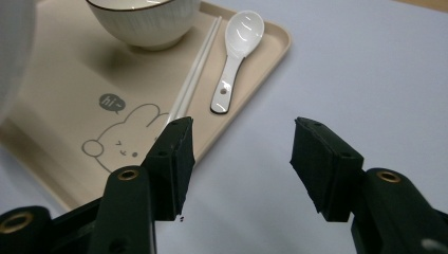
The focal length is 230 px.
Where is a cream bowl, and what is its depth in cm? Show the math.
Pixel: (150, 23)
Edge pixels: (101, 24), (191, 24)
Apparent size = 191 − 101 = 90 px
Actual size ≈ 8.6 cm
Depth = focal length × actual size ÷ apparent size = 230 × 8.6 ÷ 90 = 22.0 cm
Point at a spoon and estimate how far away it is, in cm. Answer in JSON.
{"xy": [244, 30], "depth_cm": 25.3}
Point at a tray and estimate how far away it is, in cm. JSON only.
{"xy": [81, 128], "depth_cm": 20.8}
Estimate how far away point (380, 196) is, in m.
0.060
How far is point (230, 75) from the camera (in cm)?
21.9
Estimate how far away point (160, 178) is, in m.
0.073
